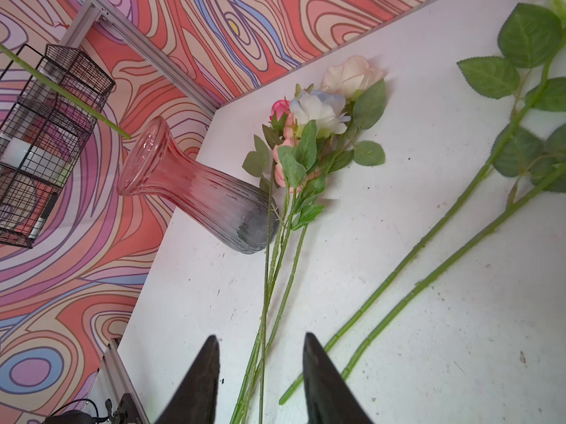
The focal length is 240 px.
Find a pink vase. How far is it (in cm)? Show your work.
Pixel: (221, 200)
Endpoints: (131, 151), (267, 216)
Apparent size = sqrt((267 - 131)^2 + (216 - 151)^2) = 151 px
Physical size ≈ 20.0 cm
Depth = focal length * physical size / apparent size = 240 * 20.0 / 151 = 31.8 cm
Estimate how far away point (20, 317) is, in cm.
54.0
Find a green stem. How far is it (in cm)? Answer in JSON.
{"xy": [400, 305], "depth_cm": 22.5}
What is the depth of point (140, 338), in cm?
54.4
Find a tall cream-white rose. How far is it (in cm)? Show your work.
Pixel: (353, 75)
Endpoints: (342, 63), (357, 90)
Apparent size = sqrt((357 - 342)^2 + (90 - 63)^2) = 31 px
Physical size ≈ 4.3 cm
Depth = focal length * physical size / apparent size = 240 * 4.3 / 31 = 33.3 cm
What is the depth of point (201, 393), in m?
0.066
